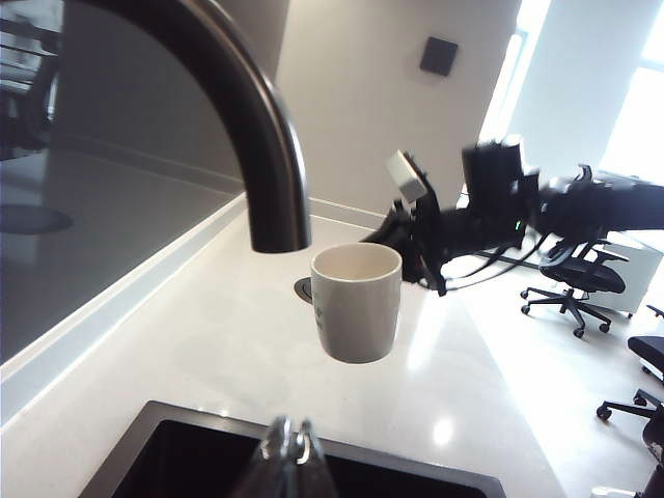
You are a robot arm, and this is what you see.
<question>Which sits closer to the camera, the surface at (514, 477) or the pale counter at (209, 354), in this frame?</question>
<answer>The surface at (514, 477)</answer>
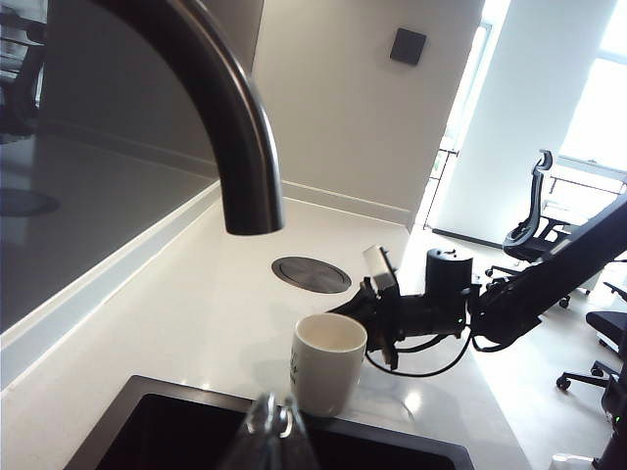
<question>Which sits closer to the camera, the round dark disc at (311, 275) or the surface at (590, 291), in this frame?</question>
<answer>The round dark disc at (311, 275)</answer>
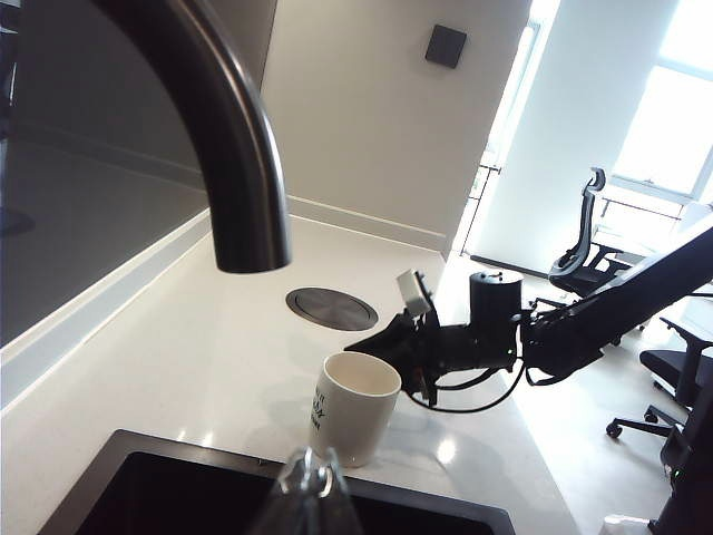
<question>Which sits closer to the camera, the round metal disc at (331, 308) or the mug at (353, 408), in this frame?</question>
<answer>The mug</answer>
